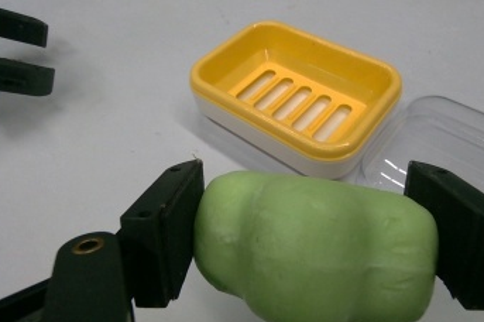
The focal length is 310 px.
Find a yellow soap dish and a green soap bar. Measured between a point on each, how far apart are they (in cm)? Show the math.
Yellow soap dish: pixel (301, 95), depth ≈ 23.5 cm
Green soap bar: pixel (316, 246), depth ≈ 6.3 cm
Offset in the image plane ≈ 7.3 cm
Depth offset = 23.5 - 6.3 = 17.2 cm
Straight-line distance = √(offset in the image plane² + depth offset²) = √(7.3² + 17.2²) = 18.7 cm
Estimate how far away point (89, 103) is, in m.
0.251
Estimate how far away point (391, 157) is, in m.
0.204
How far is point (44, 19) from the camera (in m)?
0.334
